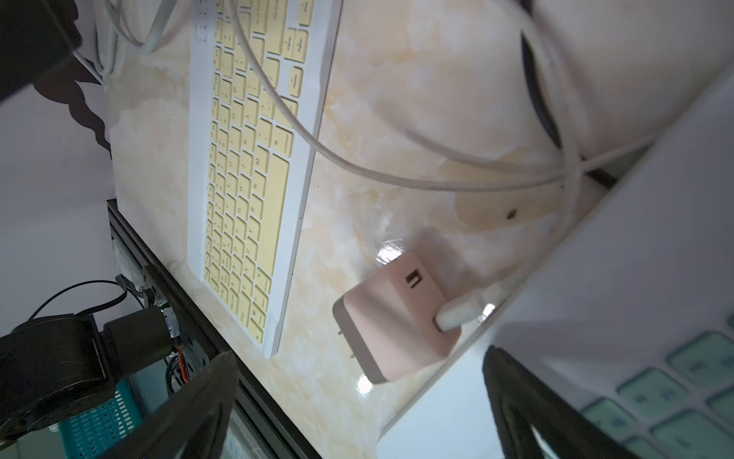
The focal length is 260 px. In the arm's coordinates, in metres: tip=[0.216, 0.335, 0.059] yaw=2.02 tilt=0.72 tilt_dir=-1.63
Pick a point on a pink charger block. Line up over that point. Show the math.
Pink charger block: pixel (385, 311)
Where the gripper would land: (387, 341)
Error right in the picture ≈ -0.002 m
Error up in the picture ≈ 0.013 m
Picture right, in the arm's axes = (cos(yaw), sin(yaw)) = (cos(2.02), sin(2.02)) = (-0.434, 0.901)
Picture up, in the arm's axes = (-sin(yaw), cos(yaw)) = (-0.901, -0.434)
Move = error right × picture right + error up × picture up = -0.002 × (-0.434, 0.901) + 0.013 × (-0.901, -0.434) = (-0.011, -0.007) m
Target = tip + move = (0.216, 0.335) + (-0.011, -0.007) = (0.205, 0.328) m
Distance to move = √((-0.011)² + (-0.007)²) = 0.013 m
Lined up to begin with (within 0.02 m)? 0.013 < 0.02, so yes
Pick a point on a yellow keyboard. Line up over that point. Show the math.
Yellow keyboard: pixel (250, 160)
Where the gripper would land: (387, 341)
Error right in the picture ≈ -0.126 m
Error up in the picture ≈ 0.079 m
Picture right, in the arm's axes = (cos(yaw), sin(yaw)) = (cos(2.02), sin(2.02)) = (-0.434, 0.901)
Picture up, in the arm's axes = (-sin(yaw), cos(yaw)) = (-0.901, -0.434)
Move = error right × picture right + error up × picture up = -0.126 × (-0.434, 0.901) + 0.079 × (-0.901, -0.434) = (-0.016, -0.148) m
Target = tip + move = (0.216, 0.335) + (-0.016, -0.148) = (0.200, 0.187) m
Distance to move = √((-0.016)² + (-0.148)²) = 0.149 m
Lined up to begin with (within 0.02 m)? 0.149 ≥ 0.02, so no
